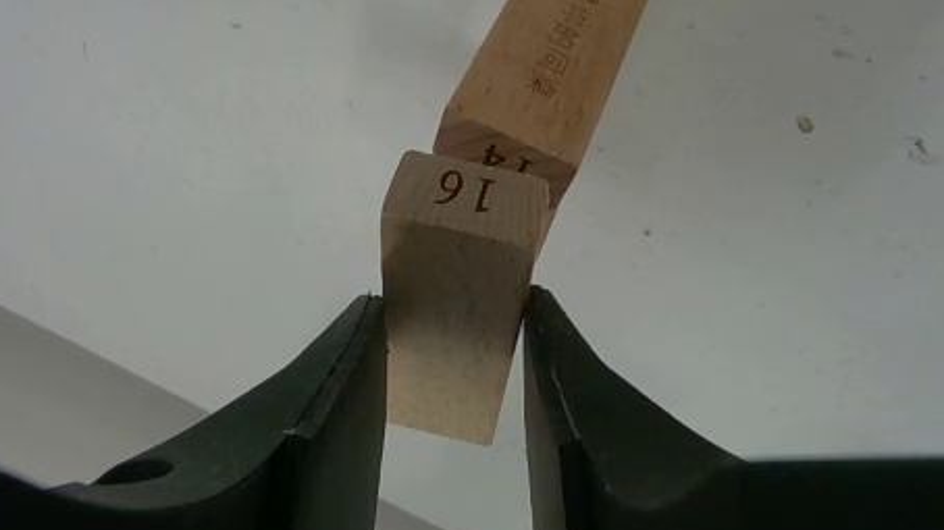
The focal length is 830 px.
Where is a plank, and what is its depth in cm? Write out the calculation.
Pixel: (531, 96)
Edges: (502, 12), (619, 66)
Size in the image = √((619 - 502)² + (66 - 12)²) = 129 px
Real size ≈ 2.4 cm
Distance from the camera = focal length · real size / size in the image = 830 · 2.4 / 129 = 15.4 cm
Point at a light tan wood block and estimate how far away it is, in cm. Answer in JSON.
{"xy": [462, 221], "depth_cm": 12.5}
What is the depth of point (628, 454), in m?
0.07
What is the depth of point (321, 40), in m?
0.25
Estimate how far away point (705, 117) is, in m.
0.22
